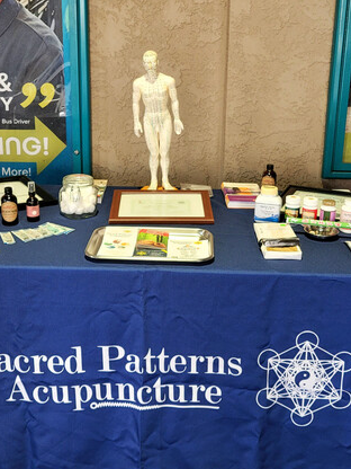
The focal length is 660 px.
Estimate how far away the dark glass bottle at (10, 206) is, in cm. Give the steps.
Endpoints: (8, 186), (9, 226)
True size ≈ 12.0 cm
Size in pixels = √((9 − 8)² + (226 − 186)²) = 40 px
Depth = focal length × true size ÷ size in pixels = 660 × 12.0 ÷ 40 = 198.0 cm
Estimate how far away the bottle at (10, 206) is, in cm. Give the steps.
Endpoints: (9, 186), (9, 226)
True size ≈ 11.9 cm
Size in pixels = 226 − 186 = 40 px
Depth = focal length × true size ÷ size in pixels = 660 × 11.9 ÷ 40 = 196.3 cm
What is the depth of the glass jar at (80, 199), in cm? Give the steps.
Endpoints: (76, 173), (76, 218)
True size ≈ 14.2 cm
Size in pixels = 218 − 173 = 45 px
Depth = focal length × true size ÷ size in pixels = 660 × 14.2 ÷ 45 = 208.3 cm
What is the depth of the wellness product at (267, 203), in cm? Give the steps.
Endpoints: (267, 185), (267, 222)
True size ≈ 11.8 cm
Size in pixels = 222 − 185 = 37 px
Depth = focal length × true size ÷ size in pixels = 660 × 11.8 ÷ 37 = 210.5 cm
